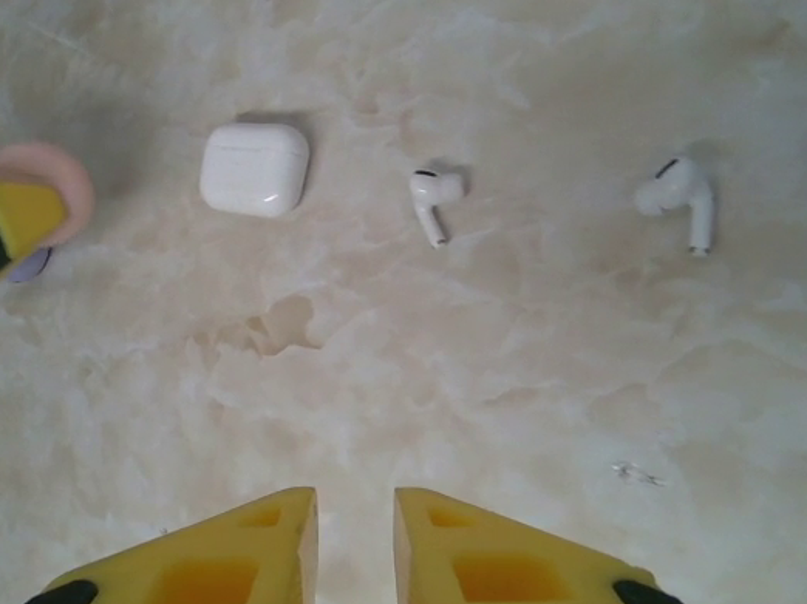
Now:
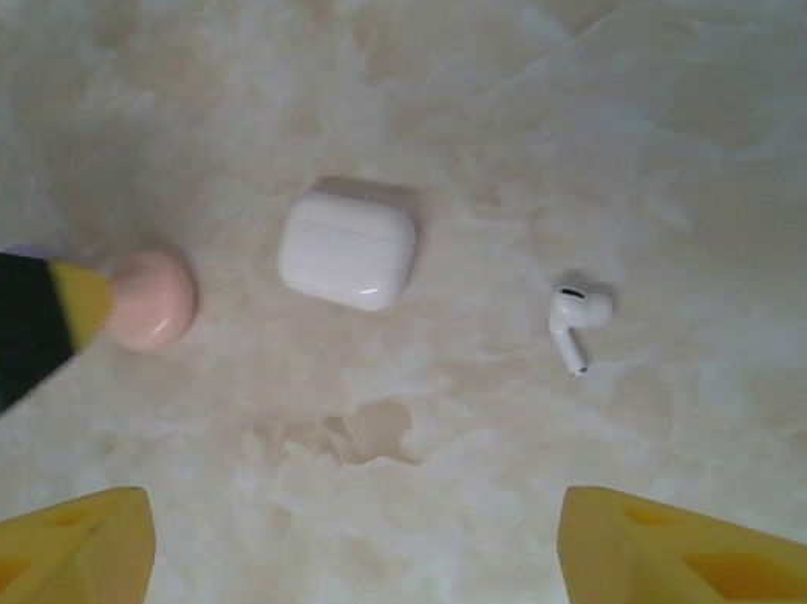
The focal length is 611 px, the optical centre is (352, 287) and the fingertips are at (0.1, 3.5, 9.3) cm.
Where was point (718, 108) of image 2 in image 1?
out of view
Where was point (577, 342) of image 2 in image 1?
[439, 219]
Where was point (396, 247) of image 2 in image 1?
[289, 158]
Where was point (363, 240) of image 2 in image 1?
[262, 155]
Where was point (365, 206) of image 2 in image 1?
[265, 127]
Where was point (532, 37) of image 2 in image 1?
out of view
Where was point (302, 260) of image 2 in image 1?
[216, 180]
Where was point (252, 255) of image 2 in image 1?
[190, 189]
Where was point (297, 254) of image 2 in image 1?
[213, 175]
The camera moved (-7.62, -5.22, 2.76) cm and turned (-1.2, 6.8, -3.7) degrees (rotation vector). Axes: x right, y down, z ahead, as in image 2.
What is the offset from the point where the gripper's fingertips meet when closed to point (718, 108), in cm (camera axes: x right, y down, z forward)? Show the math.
Match in image 1: out of view, so can't triangulate
Depth ≈ 22.0 cm
Right of the camera = (x − centre x) × depth / focal length = (718 − 352) × 22.0 / 611 = 13.2 cm
Down from the camera = (y − centre y) × depth / focal length = (108 − 287) × 22.0 / 611 = -6.4 cm
From the fingertips = (right, down, depth) − fingertips = (13.2, -6.4, 22.0) − (0.1, 3.5, 9.3) = (13.1, -9.9, 12.7) cm
Between the fingers? no
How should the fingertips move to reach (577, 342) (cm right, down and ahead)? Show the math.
Match in image 1: (439, 219)
Lens distortion: small
Corrected for the turn = (439, 219) rotated by (1.2, -6.8, 3.7) degrees = (371, 210)
Shift in x = 371 − 577 = -206 px
Pixels from centre = 371 − 352 = 19 px
Depth = (focal length × move right − pixels from centre × move ahead) / shift = (611 × (-7.62) − 19 × 2.76) / (-206) = (-4655.82 − 52.44) / (-206) = -4708.26 / (-206) = 22.9 cm
Right of the camera = (x − centre x) × depth / focal length = (577 − 352) × 22.9 / 611 = 8.4 cm
Down from the camera = (y − centre y) × depth / focal length = (342 − 287) × 22.9 / 611 = 2.1 cm
From the fingertips = (right, down, depth) − fingertips = (8.4, 2.1, 22.9) − (0.1, 3.5, 9.3) = (8.3, -1.4, 13.6) cm
Between the fingers? no
